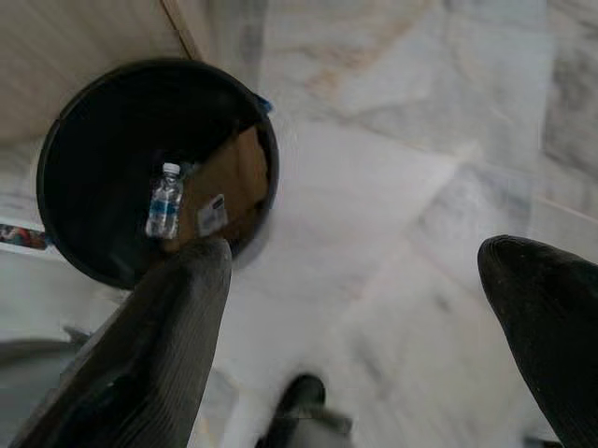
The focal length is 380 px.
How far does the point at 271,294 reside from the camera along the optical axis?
0.669 meters

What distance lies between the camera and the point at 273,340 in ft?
2.141

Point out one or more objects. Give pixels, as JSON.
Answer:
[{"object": "small clear water bottle", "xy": [164, 202]}]

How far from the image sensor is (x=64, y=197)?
0.476m

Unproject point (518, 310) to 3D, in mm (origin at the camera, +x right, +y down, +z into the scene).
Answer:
(48, 19, 83)

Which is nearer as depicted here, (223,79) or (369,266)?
(223,79)

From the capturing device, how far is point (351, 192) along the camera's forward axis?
0.703 metres

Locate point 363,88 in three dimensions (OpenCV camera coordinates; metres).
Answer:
(0.128, -0.267, 0.749)

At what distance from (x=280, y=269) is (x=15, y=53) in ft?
1.601

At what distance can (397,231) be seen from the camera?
0.686m

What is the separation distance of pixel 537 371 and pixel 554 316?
1.5cm

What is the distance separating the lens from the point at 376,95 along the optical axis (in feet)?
2.443

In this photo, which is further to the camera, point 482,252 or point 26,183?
point 26,183

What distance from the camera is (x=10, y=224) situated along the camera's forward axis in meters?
0.694

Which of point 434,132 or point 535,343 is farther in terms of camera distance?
point 434,132

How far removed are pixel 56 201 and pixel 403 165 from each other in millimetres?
560

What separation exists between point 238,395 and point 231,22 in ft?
2.410

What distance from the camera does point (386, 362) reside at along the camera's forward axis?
0.638 m
